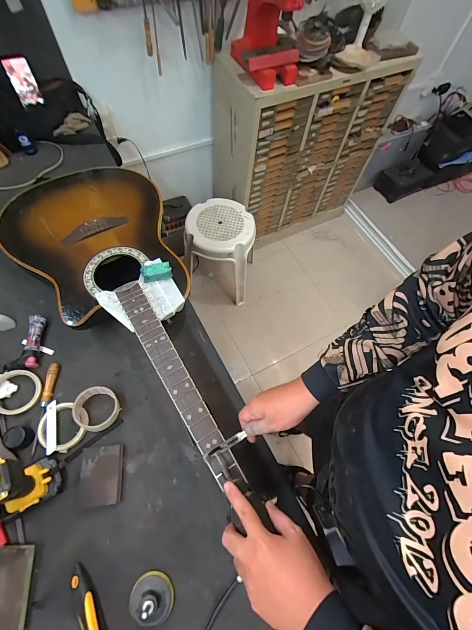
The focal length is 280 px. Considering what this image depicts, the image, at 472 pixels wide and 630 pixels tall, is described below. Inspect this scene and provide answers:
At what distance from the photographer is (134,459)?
23.02 inches

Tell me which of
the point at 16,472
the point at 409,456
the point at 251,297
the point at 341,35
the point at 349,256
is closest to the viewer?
the point at 409,456

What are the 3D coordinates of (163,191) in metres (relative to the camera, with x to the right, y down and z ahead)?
(-0.388, -0.659, 1.511)

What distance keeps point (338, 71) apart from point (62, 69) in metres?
1.01

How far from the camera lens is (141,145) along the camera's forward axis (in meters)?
1.37

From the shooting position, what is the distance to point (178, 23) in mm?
1008

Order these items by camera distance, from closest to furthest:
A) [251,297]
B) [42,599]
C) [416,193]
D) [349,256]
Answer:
[42,599], [251,297], [349,256], [416,193]

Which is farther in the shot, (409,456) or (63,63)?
(63,63)

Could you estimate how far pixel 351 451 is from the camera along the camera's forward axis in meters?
0.35

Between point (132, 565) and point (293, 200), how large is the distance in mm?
1579

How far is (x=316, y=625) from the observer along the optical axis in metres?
0.33

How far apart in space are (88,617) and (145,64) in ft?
5.02

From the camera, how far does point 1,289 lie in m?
0.75

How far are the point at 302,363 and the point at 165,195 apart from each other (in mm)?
1164

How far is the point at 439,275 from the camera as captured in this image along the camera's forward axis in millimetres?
358

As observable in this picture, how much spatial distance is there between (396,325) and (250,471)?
0.40 metres

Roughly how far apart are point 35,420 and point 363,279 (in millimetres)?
1689

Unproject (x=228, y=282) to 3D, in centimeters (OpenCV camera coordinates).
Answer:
(-4.3, -18.3, 160.4)

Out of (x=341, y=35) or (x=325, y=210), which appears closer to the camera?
(x=341, y=35)

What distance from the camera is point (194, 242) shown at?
125.4 centimetres

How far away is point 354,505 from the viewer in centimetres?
33.3

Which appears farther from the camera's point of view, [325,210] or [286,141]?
[325,210]

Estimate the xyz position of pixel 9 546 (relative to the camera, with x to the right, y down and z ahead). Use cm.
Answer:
(-39.1, 39.8, 49.0)
